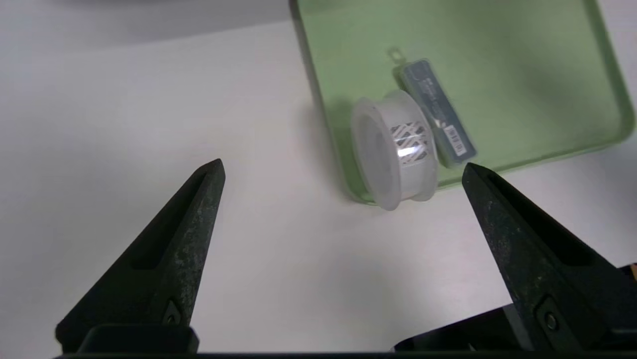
<question>Can you tell me which is farther away, the spot at pixel x=517, y=56 or the spot at pixel x=16, y=147?
(1) the spot at pixel x=16, y=147
(2) the spot at pixel x=517, y=56</question>
<answer>2</answer>
<question>i need the depth for the spot at pixel x=15, y=327
(1) 134 millimetres
(2) 285 millimetres</question>
<answer>2</answer>
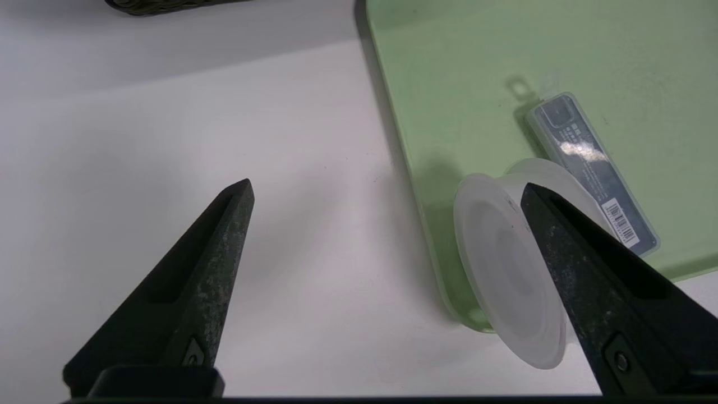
<question>i need the depth for the spot at pixel x=475, y=132
(1) 455 millimetres
(2) 261 millimetres
(3) 791 millimetres</question>
<answer>2</answer>
